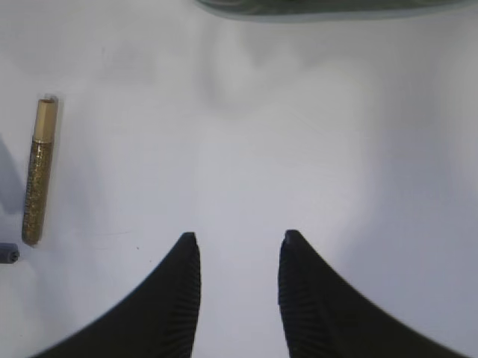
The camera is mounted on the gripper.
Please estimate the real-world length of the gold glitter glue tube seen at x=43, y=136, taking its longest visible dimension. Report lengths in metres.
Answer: It measures roughly 0.130 m.
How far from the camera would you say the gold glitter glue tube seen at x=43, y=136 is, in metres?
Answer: I'd say 0.290 m.
